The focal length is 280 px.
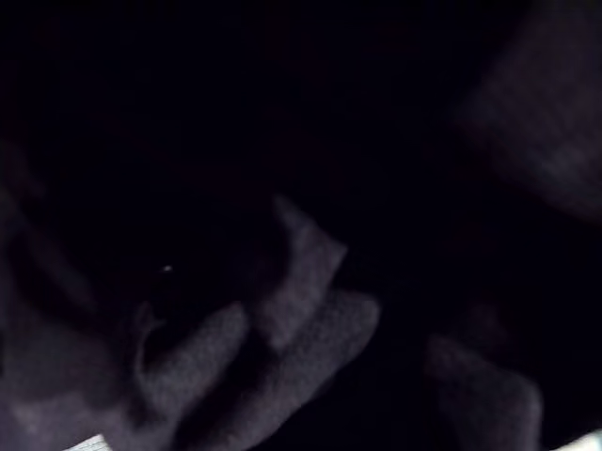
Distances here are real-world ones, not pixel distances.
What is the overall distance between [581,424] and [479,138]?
0.206ft

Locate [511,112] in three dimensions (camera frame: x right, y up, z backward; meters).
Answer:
(0.065, 0.039, -0.092)

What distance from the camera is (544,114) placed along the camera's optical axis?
100mm

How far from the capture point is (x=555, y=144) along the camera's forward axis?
9.1 centimetres

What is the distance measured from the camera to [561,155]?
9.1 cm

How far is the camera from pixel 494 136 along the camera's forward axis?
0.205 feet

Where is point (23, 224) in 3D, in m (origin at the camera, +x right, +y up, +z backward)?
(-0.052, 0.002, -0.052)

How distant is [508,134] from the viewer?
6.0 cm

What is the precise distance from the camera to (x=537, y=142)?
59 millimetres

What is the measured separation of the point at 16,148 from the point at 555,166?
4.67 inches

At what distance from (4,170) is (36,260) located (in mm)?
31

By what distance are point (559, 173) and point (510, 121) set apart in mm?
18

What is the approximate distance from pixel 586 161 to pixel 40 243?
15.3 cm

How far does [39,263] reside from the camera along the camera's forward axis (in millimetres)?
48

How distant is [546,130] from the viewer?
0.328ft

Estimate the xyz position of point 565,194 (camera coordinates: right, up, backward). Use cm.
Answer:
(5.3, 0.8, -5.9)

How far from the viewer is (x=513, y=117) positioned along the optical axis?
78mm

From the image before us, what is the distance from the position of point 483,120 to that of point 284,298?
62 millimetres
